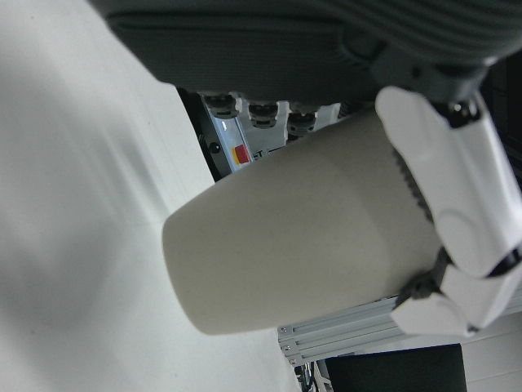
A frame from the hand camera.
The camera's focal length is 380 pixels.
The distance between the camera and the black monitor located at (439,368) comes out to 898 mm.
